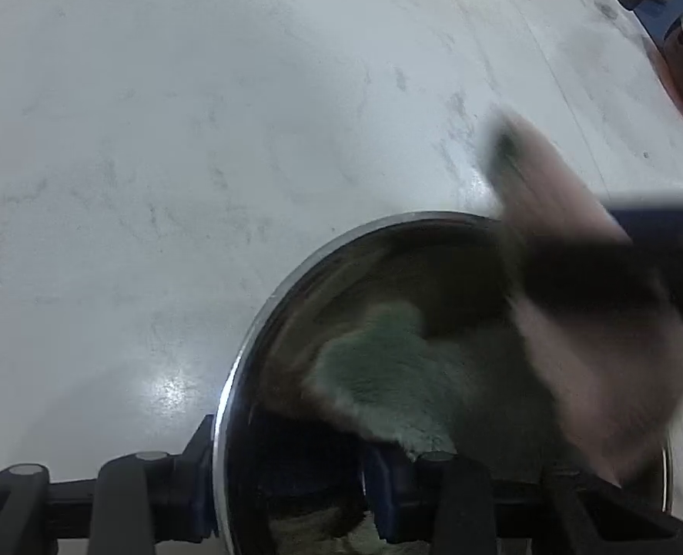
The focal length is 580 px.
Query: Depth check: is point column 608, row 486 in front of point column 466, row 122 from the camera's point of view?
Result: Yes.
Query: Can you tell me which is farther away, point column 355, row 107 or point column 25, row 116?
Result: point column 355, row 107
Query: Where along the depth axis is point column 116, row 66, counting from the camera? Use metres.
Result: 0.210
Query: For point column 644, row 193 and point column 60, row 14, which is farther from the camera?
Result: point column 644, row 193
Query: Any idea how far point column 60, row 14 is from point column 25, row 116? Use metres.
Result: 0.060
